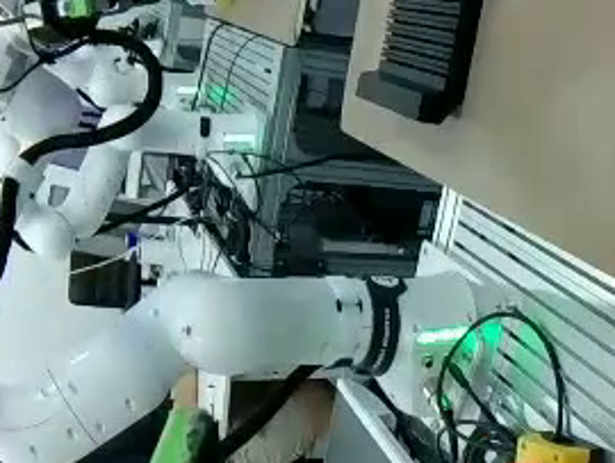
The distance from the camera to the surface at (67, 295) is 4.954 m.
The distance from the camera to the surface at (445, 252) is 1.145 m.
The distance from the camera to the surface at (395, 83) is 0.902 m.
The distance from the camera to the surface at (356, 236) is 2.725 m.
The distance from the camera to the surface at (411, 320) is 1.013 m.
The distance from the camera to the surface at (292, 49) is 1.981 m.
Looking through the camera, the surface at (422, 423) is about 1.134 m away.
